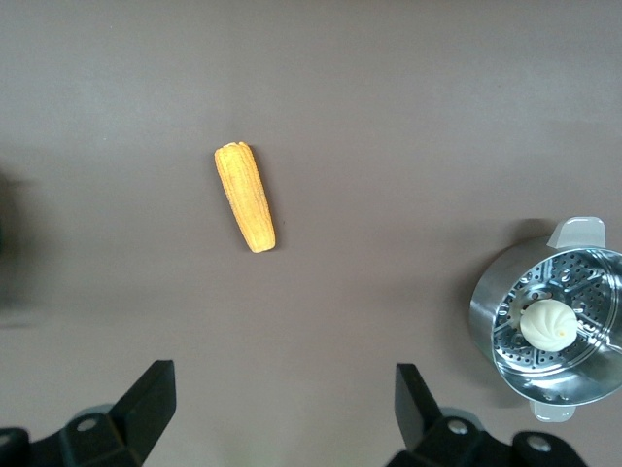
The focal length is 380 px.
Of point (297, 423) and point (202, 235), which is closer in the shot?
point (202, 235)

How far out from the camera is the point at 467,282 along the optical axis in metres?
0.582

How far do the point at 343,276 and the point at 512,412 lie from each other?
380 millimetres

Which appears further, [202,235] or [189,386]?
[189,386]

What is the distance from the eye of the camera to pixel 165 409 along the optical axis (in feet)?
0.467

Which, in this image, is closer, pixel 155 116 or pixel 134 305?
pixel 155 116

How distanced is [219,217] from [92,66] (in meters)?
0.265

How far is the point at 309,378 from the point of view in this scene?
614 mm

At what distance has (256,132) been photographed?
53.1cm

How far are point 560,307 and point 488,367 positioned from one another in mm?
148

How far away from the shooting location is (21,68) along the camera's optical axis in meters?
0.510

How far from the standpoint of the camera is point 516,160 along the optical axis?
21.38 inches

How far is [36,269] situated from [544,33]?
0.811 metres

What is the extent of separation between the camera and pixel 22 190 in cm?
54.4

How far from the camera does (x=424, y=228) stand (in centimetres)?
56.3

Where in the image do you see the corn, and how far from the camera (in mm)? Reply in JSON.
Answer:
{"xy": [245, 198], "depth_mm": 507}

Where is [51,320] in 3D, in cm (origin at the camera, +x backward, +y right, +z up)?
(-58.8, -41.3, -13.5)

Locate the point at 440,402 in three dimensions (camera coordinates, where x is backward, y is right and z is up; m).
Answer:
(-0.628, 0.214, -0.281)
